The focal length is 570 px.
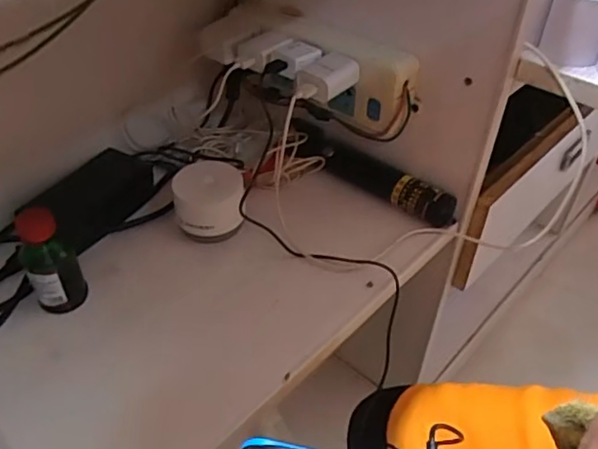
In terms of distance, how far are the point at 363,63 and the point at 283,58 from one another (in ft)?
0.254

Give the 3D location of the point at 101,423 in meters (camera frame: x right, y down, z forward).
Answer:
(-0.152, 0.153, 0.432)

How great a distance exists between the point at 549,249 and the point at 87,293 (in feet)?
2.966

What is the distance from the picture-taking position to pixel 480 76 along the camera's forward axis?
0.553 m

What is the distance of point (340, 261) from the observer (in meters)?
0.556

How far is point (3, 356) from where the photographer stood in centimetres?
47.3

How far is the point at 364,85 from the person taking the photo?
0.555 meters

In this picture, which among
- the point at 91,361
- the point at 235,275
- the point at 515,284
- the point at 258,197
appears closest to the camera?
the point at 91,361

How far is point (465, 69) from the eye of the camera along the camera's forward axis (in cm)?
54.9

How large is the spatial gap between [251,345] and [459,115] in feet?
1.006

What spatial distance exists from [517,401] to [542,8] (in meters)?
0.315

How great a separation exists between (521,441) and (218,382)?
235 millimetres

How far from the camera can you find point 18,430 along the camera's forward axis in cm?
41.9

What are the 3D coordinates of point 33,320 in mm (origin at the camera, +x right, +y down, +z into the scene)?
(-239, 86, 501)

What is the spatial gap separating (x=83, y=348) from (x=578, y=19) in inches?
19.32

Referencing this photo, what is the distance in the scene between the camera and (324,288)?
0.544m

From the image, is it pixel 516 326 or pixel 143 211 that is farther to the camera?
pixel 516 326

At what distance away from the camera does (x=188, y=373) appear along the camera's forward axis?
1.541ft

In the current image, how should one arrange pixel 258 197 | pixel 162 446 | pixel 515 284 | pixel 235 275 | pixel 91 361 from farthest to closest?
pixel 515 284 > pixel 258 197 > pixel 235 275 > pixel 91 361 > pixel 162 446

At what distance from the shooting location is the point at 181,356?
482mm

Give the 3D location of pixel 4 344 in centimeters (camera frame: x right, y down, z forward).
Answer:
(-25.6, 10.4, 48.3)

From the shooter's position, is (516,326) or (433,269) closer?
(433,269)
